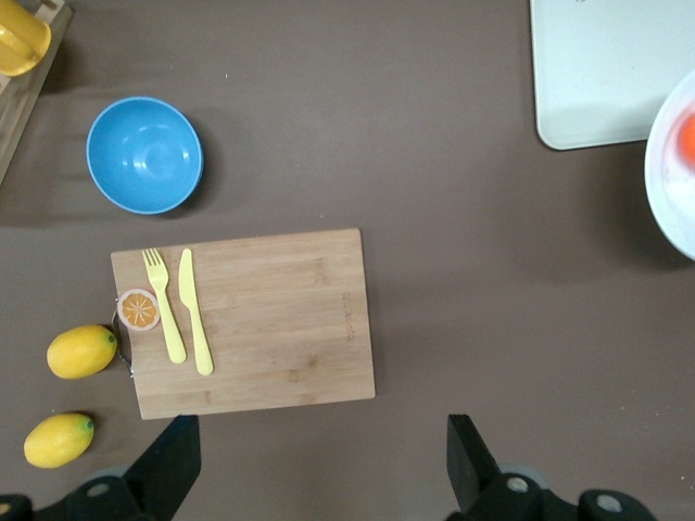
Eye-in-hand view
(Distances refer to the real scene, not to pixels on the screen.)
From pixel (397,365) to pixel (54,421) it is 0.469 m.
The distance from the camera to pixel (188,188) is 0.523 m.
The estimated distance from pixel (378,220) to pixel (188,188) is 0.246 m.
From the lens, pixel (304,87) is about 0.538 m away.
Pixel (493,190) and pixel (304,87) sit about 0.282 m from each other.
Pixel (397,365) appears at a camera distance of 0.594 m.
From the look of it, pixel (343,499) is 0.623 m from the camera.
